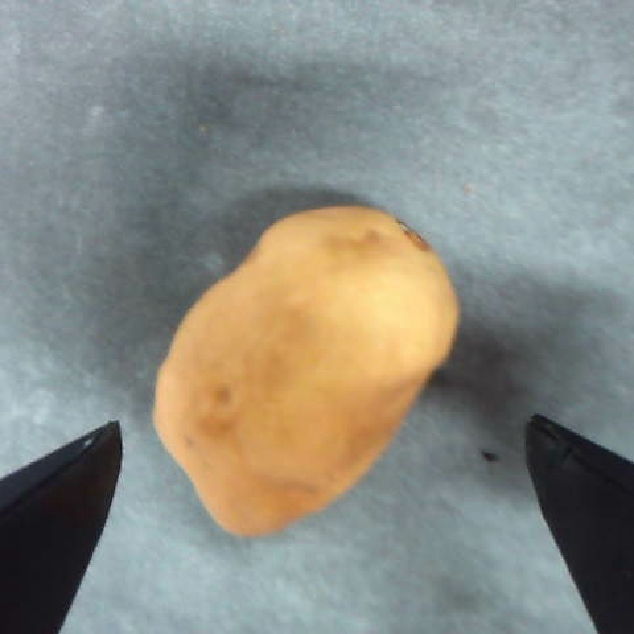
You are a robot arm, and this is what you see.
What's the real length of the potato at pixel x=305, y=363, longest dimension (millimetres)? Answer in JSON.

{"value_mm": 87}

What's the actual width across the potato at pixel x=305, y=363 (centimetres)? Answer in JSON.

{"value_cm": 6.1}

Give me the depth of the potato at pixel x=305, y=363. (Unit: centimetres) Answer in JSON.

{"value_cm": 13.8}

